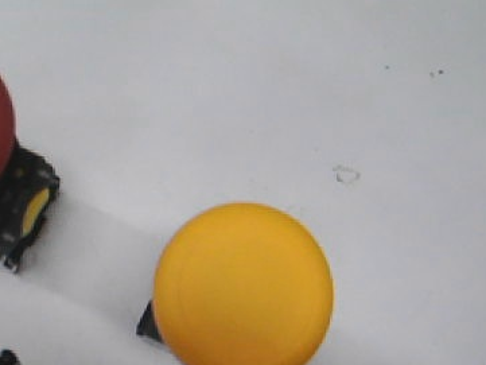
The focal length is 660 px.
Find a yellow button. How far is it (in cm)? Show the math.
Pixel: (244, 278)
Edge pixels: (154, 294), (331, 294)
Size in the image = 331 - 154 = 177 px
Real size ~ 3.8 cm
Distance from the camera = focal length * real size / size in the image = 660 * 3.8 / 177 = 14.2 cm
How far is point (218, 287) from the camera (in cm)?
13.7
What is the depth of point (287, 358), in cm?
13.6
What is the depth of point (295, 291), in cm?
13.9
